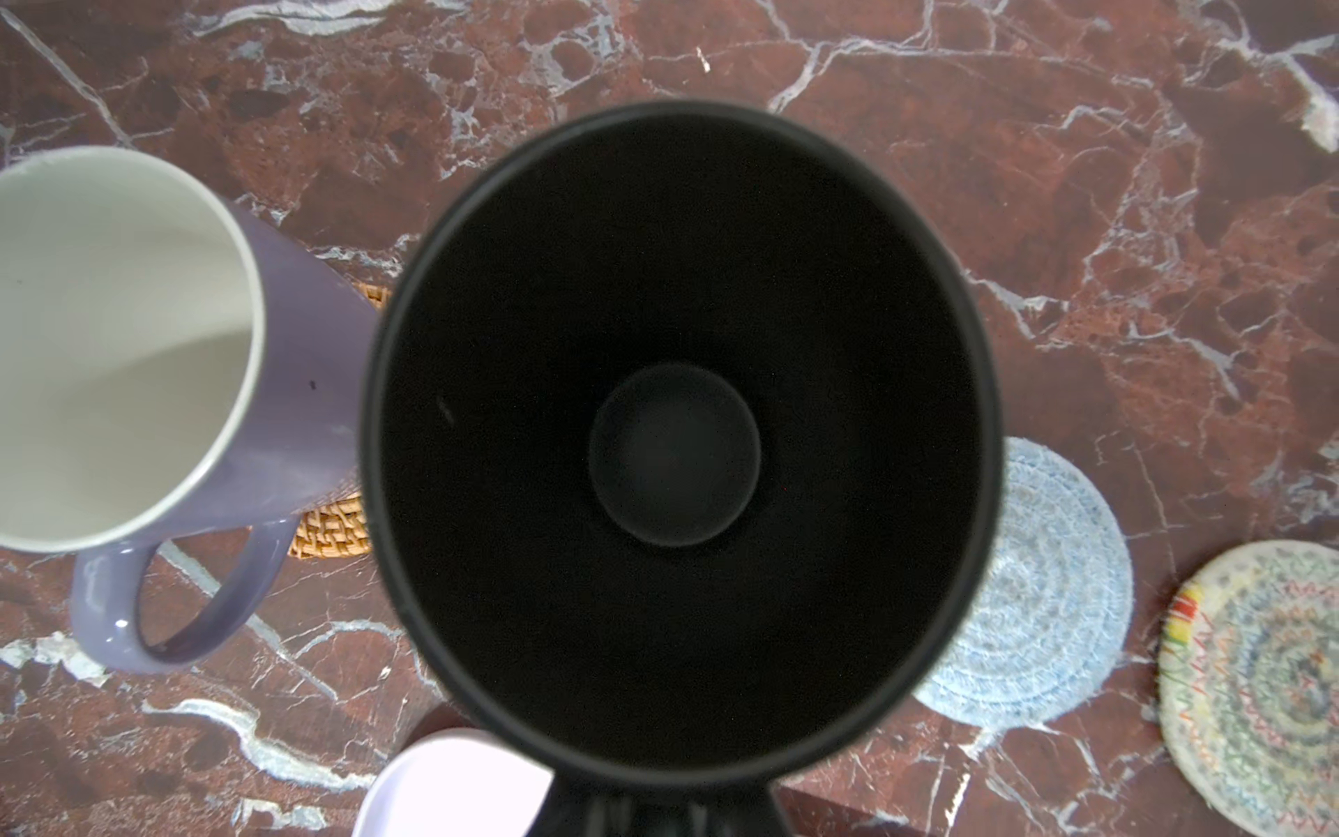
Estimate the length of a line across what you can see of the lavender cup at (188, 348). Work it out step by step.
True size ≈ 12.3 cm
Edges: (188, 174), (188, 665)
Apparent size = 665 - 174 = 491 px
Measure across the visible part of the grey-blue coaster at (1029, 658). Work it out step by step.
True size ≈ 9.9 cm
Edges: (997, 729), (1088, 479)
Apparent size = √((1088 - 997)² + (729 - 479)²) = 266 px
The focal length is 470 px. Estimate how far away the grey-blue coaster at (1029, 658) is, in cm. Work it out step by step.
Depth = focal length · true size / apparent size = 470 · 9.9 / 266 = 17.5 cm
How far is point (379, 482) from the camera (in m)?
0.07
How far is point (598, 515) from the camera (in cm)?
14.9
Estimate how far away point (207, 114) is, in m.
0.21
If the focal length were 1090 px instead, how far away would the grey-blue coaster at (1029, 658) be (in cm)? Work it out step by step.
Depth = focal length · true size / apparent size = 1090 · 9.9 / 266 = 40.6 cm
